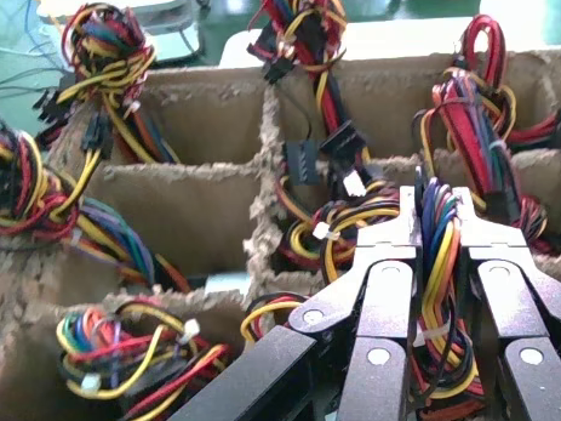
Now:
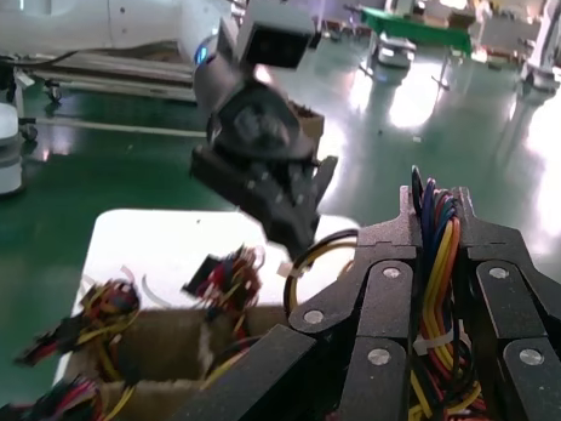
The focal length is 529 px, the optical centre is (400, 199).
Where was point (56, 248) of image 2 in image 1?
hidden
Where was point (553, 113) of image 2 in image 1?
out of view
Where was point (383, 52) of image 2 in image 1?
out of view
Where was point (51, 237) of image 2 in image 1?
hidden
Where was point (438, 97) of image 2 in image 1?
out of view
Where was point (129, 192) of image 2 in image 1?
hidden
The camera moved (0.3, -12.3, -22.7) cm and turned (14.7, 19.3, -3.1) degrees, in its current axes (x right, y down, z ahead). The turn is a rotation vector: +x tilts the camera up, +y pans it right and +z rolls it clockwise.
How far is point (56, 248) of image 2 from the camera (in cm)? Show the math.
Same point in image 1: hidden, so can't triangulate
Depth ≈ 209.1 cm
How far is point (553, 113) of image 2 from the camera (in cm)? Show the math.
Same point in image 1: out of view, so can't triangulate
Depth ≈ 611.9 cm
